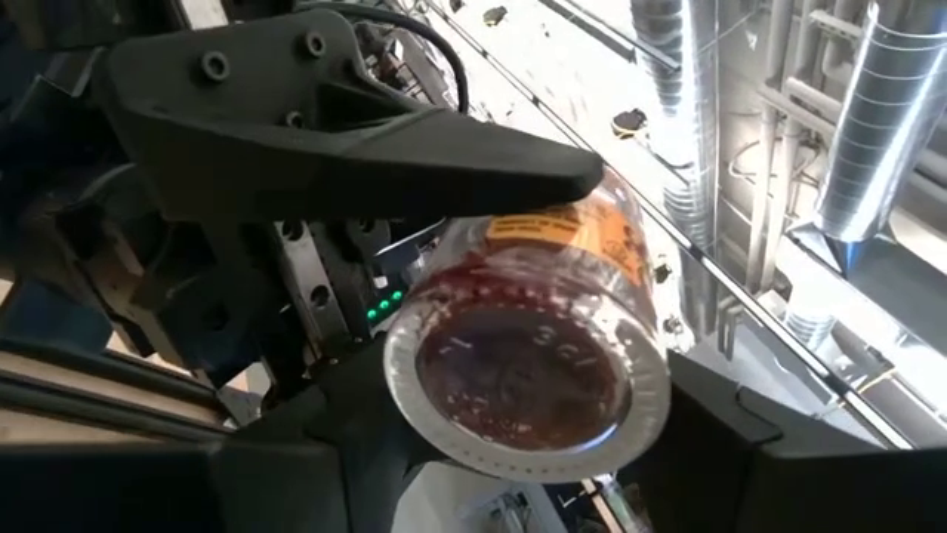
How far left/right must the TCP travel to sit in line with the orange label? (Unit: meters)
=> Best guess: 0.007 m to the right.
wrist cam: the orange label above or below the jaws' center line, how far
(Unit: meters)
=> Shift 0.036 m up to line up.
